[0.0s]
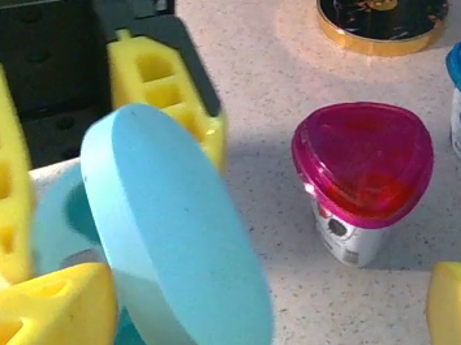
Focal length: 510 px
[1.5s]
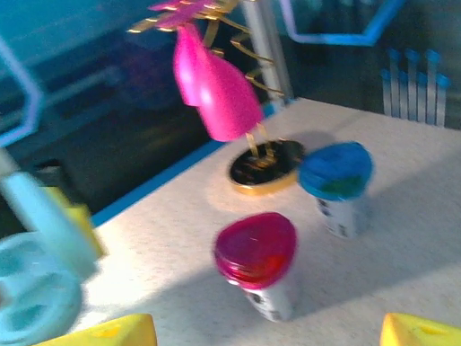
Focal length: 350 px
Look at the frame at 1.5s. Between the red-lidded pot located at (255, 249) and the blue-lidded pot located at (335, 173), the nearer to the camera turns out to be the red-lidded pot.
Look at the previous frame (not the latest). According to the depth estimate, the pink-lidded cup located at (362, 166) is 33.5 cm from the camera.
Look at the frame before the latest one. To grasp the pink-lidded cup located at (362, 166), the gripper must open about 8.8 cm.
